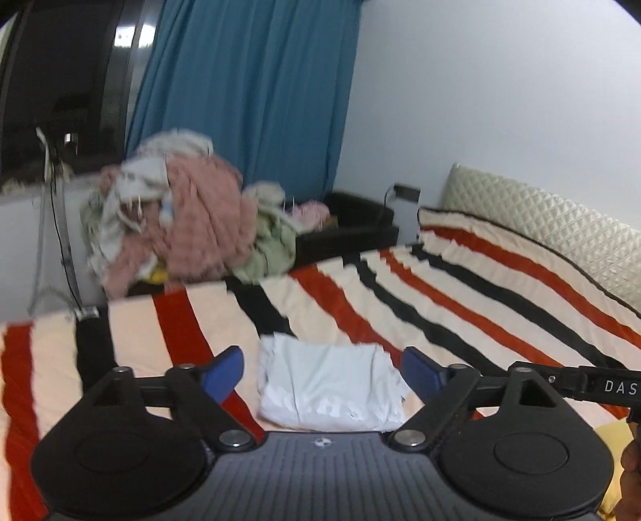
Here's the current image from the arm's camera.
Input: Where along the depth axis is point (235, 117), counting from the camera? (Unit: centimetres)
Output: 158.2
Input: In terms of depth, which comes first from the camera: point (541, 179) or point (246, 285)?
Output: point (246, 285)
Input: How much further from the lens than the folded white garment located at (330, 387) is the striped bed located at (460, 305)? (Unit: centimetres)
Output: 41.5
